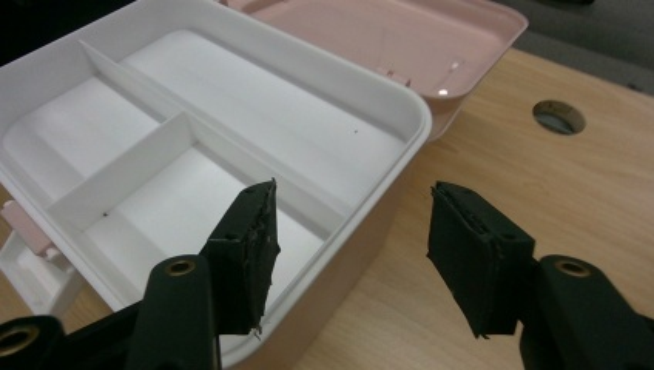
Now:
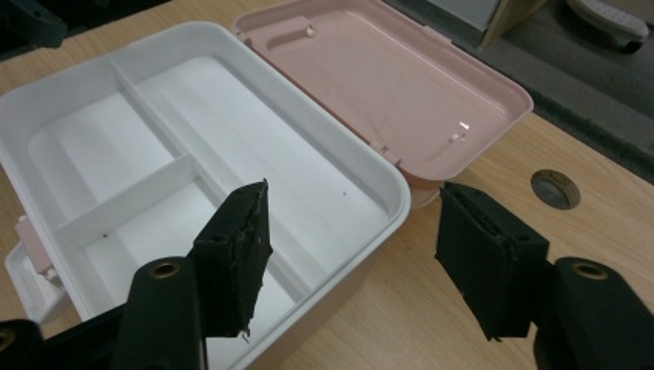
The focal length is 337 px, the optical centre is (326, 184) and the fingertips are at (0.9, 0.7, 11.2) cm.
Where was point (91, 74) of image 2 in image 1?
[58, 59]
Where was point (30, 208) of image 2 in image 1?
[16, 191]
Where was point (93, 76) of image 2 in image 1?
[61, 61]
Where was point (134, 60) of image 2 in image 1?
[105, 38]
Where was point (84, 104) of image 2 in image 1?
[56, 93]
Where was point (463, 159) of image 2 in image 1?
[468, 82]
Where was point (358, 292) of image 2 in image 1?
[381, 249]
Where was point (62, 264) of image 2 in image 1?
[63, 240]
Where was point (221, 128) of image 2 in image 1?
[211, 92]
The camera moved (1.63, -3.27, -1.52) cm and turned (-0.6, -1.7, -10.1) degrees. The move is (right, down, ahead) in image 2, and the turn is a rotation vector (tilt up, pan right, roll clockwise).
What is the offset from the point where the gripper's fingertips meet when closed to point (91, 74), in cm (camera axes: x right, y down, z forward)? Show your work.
In image 1: (58, 59)
Lens distortion: small
With the camera's turn undone = (58, 59) rotated by (0.6, 1.7, 10.1) degrees = (98, 14)
Disparity in y = 14 − 74 = -60 px
Pixels from centre = 14 − 184 = -170 px
Depth = (focal length × move down − pixels from centre × move ahead) / disparity = (337 × (-3.27) − (-170) × (-1.52)) / (-60) = (-1101.99 − 258.4) / (-60) = -1360.39 / (-60) = 22.7 cm
Right of the camera ≈ -16.0 cm
Down from the camera ≈ -7.5 cm
Offset = (right, down, depth) − fingertips = (-16.0, -7.5, 22.7) − (0.9, 0.7, 11.2) = (-16.9, -8.2, 11.5) cm
Between the fingers? no
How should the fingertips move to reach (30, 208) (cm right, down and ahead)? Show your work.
In image 1: (16, 191)
Lens distortion: small
With the camera's turn undone = (16, 191) rotated by (0.6, 1.7, 10.1) degrees = (37, 135)
Disparity in y = 135 − 208 = -73 px
Pixels from centre = 135 − 184 = -49 px
Depth = (focal length × move down − pixels from centre × move ahead) / disparity = (337 × (-3.27) − (-49) × (-1.52)) / (-73) = (-1101.99 − 74.48) / (-73) = -1176.47 / (-73) = 16.1 cm
Right of the camera ≈ -14.3 cm
Down from the camera ≈ 1.2 cm
Offset = (right, down, depth) − fingertips = (-14.3, 1.2, 16.1) − (0.9, 0.7, 11.2) = (-15.2, 0.5, 4.9) cm
Between the fingers? no
